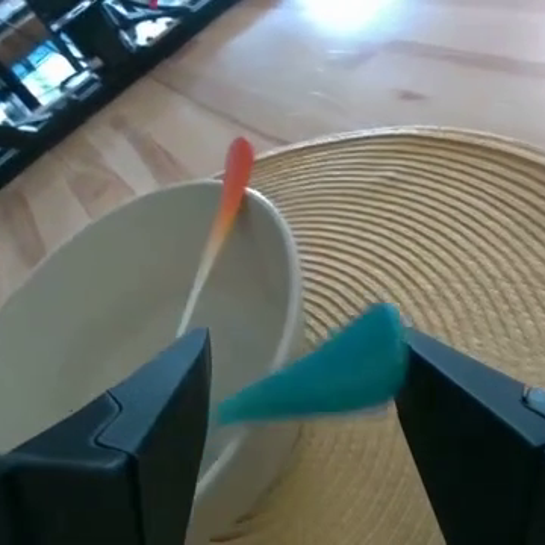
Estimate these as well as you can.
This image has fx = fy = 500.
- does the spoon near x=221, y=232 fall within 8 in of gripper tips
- Yes
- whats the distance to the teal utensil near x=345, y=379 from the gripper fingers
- 11 mm
